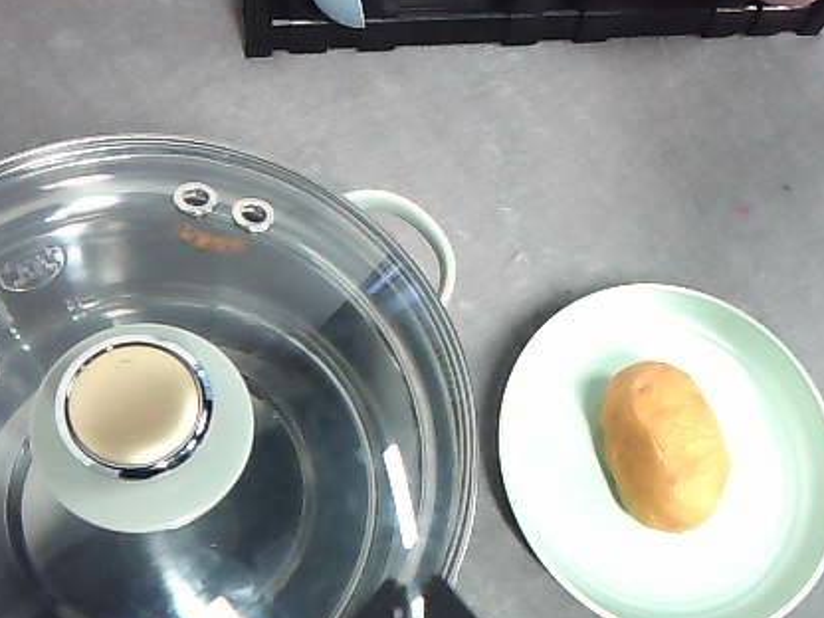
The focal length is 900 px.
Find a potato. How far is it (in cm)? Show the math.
Pixel: (666, 456)
Edges: (632, 367), (695, 525)
Apparent size = sqrt((695 - 632)**2 + (525 - 367)**2) = 170 px
Actual size ~ 9.1 cm
Distance = focal length * actual size / apparent size = 900 * 9.1 / 170 = 48.2 cm
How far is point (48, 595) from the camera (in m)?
0.406
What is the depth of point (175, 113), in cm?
53.2
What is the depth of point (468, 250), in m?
0.545
